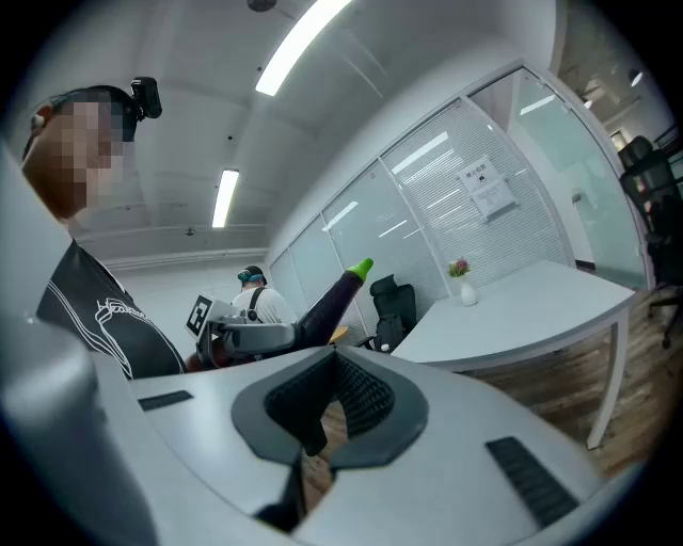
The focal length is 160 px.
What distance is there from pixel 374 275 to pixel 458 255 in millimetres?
1089

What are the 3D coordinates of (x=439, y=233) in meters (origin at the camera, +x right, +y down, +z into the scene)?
(1.071, -0.387, 1.540)

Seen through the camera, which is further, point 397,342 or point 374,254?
point 374,254

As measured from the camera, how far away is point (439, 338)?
78.5cm

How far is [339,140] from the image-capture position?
7.316ft

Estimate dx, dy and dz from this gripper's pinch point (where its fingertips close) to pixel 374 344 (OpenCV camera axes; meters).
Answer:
(0.461, 0.925, 1.834)

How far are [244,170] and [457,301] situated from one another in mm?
4129

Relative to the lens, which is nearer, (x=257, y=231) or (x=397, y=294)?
(x=397, y=294)

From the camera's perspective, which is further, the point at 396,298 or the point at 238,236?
the point at 238,236

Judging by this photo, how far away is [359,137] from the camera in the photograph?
1995 mm

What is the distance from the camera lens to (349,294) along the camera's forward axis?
0.172m

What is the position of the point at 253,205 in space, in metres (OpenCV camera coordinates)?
(-2.206, -1.656, 3.741)

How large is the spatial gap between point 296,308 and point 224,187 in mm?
2911

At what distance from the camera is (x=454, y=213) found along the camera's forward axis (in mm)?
1402

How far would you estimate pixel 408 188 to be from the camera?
1.687 meters

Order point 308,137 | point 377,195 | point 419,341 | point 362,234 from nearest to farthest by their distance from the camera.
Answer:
1. point 419,341
2. point 377,195
3. point 362,234
4. point 308,137

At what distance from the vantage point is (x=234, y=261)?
423.8 cm

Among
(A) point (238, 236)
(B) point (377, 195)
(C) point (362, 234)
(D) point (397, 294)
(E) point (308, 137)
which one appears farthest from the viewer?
(A) point (238, 236)

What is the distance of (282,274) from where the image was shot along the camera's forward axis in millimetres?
4003

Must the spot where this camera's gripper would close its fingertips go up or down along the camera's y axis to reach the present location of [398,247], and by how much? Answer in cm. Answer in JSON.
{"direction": "up", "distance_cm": 31.4}

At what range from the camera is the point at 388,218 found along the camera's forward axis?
1930mm

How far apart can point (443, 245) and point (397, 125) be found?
1.635 meters

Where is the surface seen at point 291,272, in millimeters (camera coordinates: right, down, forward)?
(-1086, 77, 3654)

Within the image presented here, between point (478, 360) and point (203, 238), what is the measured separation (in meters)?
5.471

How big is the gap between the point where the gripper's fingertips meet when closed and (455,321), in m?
1.120

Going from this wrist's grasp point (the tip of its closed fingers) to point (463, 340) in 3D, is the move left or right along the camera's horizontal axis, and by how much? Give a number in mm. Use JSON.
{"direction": "right", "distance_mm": 614}

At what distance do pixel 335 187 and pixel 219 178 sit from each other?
2531 millimetres
